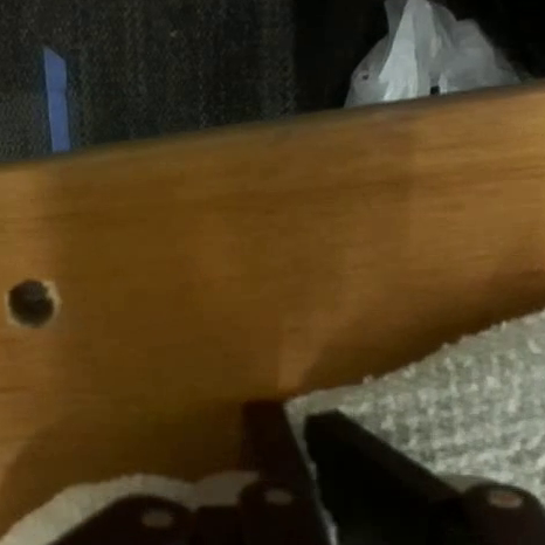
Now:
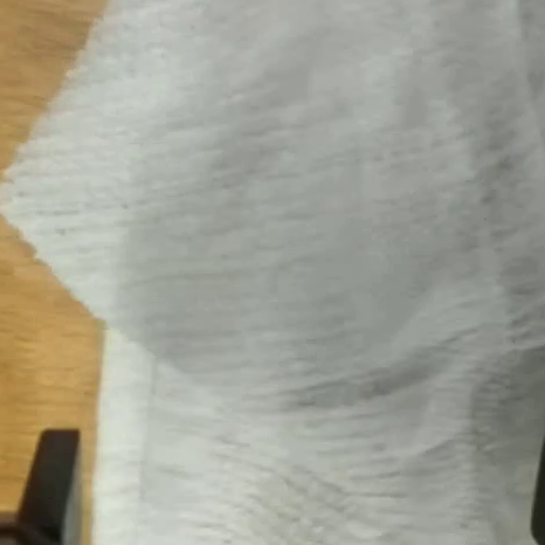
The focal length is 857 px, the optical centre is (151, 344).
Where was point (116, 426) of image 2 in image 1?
out of view
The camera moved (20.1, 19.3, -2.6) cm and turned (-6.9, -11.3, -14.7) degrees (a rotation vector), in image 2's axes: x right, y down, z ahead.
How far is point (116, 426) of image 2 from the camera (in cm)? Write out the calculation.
Match in image 1: out of view, so can't triangulate
Depth by eye ≈ 23.2 cm
